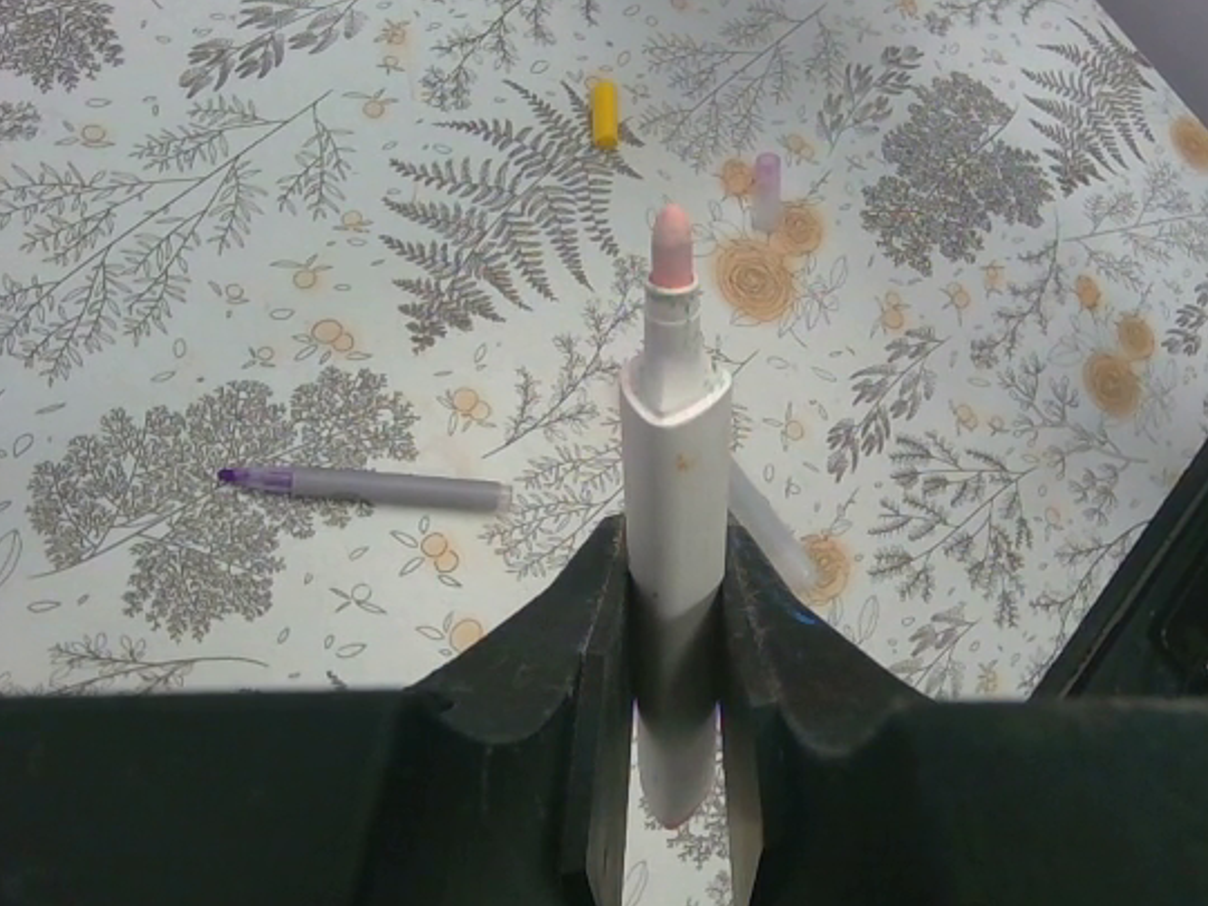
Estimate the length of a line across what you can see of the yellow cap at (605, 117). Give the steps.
True size ≈ 3.6 cm
Edge pixels: (605, 79), (605, 151)
Size in pixels = 151 - 79 = 72 px
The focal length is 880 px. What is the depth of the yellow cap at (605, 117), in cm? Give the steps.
Depth = focal length × true size / size in pixels = 880 × 3.6 / 72 = 44.0 cm
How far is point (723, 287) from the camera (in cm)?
41.9
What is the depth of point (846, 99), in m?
0.484
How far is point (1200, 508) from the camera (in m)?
0.484
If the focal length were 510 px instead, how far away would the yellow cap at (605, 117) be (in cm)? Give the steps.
Depth = focal length × true size / size in pixels = 510 × 3.6 / 72 = 25.5 cm
